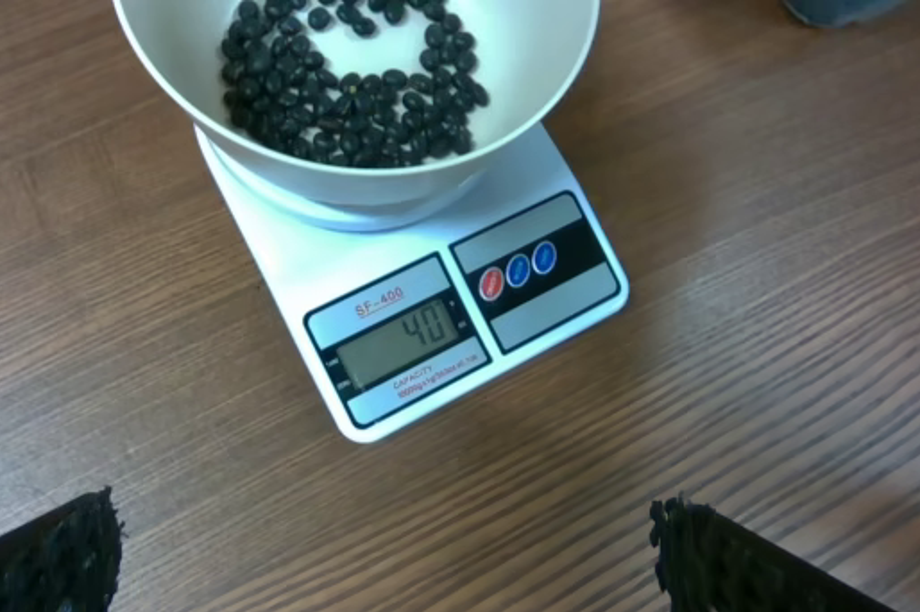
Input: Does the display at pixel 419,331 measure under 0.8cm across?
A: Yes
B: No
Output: B
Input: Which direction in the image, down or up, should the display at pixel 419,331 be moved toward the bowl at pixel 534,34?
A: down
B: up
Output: B
